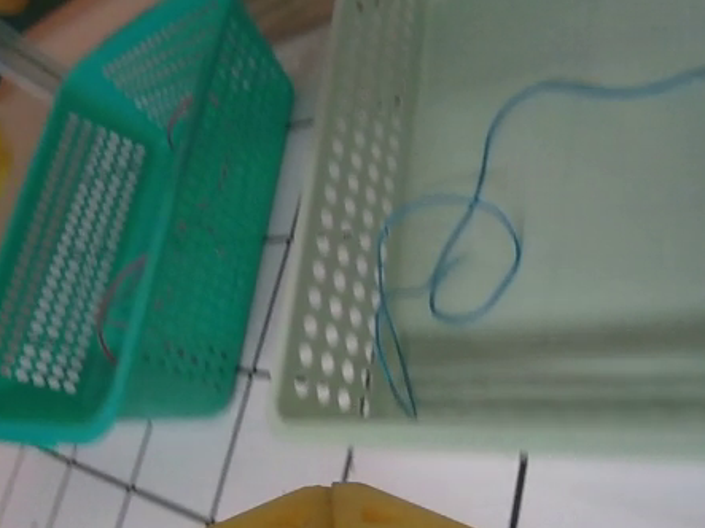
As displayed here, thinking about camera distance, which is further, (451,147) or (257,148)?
(257,148)

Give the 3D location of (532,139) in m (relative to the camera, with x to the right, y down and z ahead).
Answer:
(0.098, -0.068, 0.350)

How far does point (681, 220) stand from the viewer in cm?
28.3

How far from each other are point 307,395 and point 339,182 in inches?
4.60

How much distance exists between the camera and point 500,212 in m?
0.34

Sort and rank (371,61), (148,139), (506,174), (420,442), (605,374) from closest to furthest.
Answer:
1. (420,442)
2. (605,374)
3. (506,174)
4. (371,61)
5. (148,139)

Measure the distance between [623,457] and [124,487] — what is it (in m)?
0.39

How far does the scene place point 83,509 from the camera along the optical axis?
0.48 metres

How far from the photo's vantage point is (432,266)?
0.36 meters

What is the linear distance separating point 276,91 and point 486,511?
0.34m

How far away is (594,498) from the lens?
10.30 inches

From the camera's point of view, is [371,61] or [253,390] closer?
[371,61]

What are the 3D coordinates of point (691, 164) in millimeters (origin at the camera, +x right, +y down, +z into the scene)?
(152, -44, 290)

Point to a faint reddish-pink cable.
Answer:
[101, 318]

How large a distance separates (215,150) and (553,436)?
29.4 cm

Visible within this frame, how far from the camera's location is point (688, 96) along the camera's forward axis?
304mm

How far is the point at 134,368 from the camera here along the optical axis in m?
0.33

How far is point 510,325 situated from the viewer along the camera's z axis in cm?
31.5
